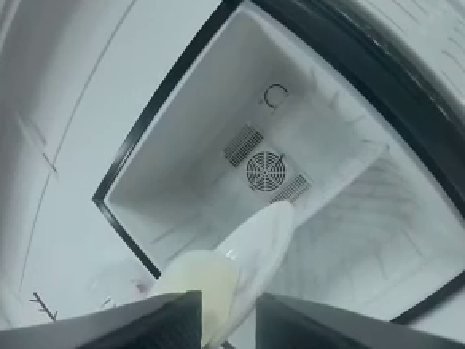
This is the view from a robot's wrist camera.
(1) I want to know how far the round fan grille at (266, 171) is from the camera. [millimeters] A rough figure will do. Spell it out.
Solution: four hundred seventy-four millimetres
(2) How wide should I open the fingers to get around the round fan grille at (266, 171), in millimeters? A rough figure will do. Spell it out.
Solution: eighty millimetres
